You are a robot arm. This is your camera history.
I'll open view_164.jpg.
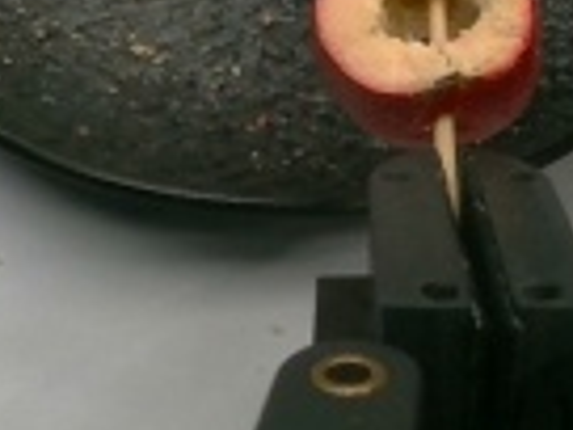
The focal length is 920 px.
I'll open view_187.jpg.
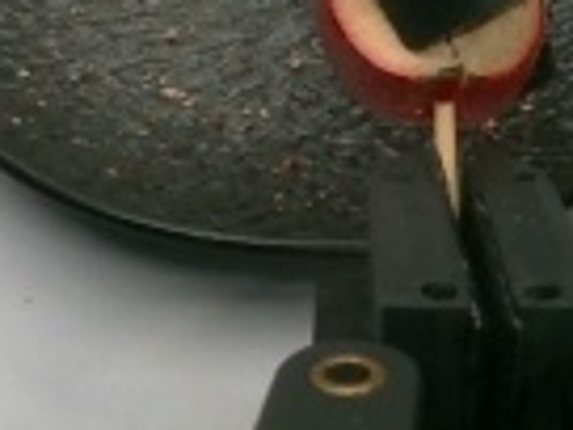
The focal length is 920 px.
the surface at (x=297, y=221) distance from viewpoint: 19.9 centimeters
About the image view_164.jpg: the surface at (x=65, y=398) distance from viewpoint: 17.9 centimeters
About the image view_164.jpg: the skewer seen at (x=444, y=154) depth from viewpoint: 11.8 centimeters
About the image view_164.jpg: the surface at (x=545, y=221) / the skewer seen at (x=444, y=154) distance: 2.9 centimeters
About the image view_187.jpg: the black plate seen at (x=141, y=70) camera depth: 25.2 centimeters
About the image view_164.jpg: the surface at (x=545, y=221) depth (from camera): 9.1 centimeters
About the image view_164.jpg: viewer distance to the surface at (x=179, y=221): 21.1 centimeters
